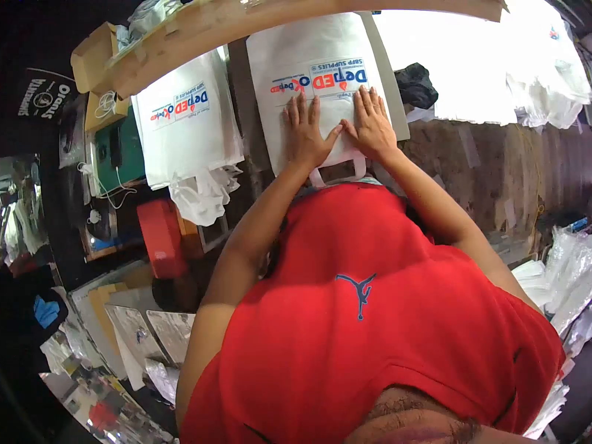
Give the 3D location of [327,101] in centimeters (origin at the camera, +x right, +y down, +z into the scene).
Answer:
(6.8, -27.4, 46.5)

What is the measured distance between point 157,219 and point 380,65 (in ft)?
3.596

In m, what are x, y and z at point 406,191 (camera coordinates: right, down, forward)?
(0.220, -0.060, 0.415)

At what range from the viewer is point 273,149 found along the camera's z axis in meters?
0.512

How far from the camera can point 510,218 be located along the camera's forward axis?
1.198 metres

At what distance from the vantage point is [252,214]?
39.9 centimetres

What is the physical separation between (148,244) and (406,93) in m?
1.264

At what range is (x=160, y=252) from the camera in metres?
0.999

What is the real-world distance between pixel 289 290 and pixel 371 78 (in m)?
0.484

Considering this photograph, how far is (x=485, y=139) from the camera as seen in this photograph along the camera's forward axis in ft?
3.708

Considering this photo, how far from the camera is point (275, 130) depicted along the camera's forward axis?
1.623 ft

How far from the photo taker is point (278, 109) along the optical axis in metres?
0.482

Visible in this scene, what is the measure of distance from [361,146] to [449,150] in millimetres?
1184

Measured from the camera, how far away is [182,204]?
64.4 cm

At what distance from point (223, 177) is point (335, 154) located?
0.370 meters

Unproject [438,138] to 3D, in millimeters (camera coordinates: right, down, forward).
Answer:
(909, -536, 1194)

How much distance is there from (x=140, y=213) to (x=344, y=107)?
3.517 feet

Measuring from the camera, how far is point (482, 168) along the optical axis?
119.3 centimetres
